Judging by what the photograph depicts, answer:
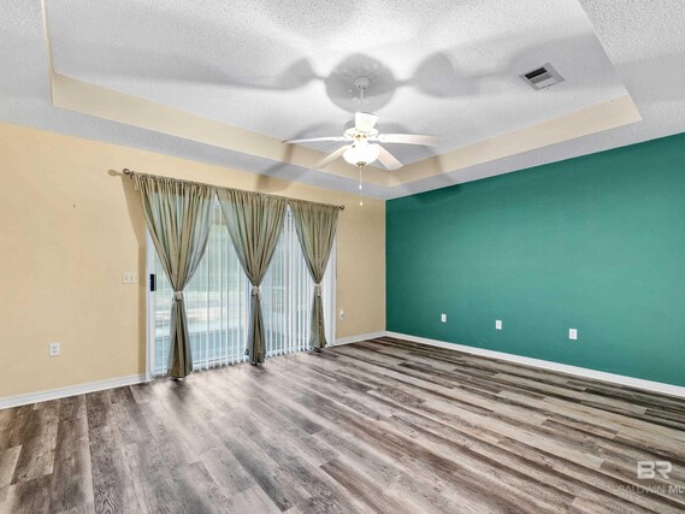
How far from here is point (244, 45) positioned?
89.6 inches

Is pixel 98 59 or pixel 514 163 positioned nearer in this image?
pixel 98 59

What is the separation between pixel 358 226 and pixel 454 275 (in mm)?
1800

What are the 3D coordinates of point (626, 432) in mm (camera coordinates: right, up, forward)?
(2187, -1357, 2581)

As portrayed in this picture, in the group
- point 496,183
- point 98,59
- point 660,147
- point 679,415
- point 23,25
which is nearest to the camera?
point 23,25

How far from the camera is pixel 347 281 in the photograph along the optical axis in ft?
18.3

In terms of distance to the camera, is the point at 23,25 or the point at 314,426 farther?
the point at 314,426

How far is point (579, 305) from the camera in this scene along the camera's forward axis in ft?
13.0

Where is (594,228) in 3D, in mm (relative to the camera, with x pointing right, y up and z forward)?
(2928, 338, 3890)

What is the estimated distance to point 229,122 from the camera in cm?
348

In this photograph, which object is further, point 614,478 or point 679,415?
point 679,415

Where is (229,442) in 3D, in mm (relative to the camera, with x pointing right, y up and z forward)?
(-829, -1350, 2337)

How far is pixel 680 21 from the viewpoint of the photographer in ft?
6.15

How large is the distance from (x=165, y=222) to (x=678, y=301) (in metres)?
5.42

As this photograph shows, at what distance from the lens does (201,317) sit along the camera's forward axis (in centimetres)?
391

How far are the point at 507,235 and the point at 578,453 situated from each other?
293cm

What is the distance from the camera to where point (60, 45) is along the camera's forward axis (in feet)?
7.26

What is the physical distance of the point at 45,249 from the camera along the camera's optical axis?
3.00 m

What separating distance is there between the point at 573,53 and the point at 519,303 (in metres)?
3.01

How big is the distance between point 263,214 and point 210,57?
222cm

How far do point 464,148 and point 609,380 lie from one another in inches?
125

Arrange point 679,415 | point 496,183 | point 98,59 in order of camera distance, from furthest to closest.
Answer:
1. point 496,183
2. point 679,415
3. point 98,59

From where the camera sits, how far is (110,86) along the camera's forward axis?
2.76m
